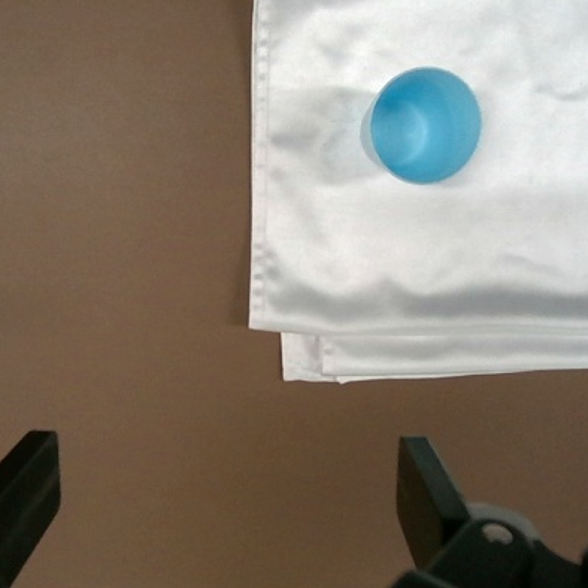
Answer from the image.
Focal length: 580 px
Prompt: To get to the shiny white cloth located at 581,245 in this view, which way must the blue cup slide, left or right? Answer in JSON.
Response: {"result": "right"}

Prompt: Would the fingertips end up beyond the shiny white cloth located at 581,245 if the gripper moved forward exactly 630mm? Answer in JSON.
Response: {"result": true}

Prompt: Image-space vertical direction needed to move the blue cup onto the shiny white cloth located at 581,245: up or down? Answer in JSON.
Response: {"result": "down"}

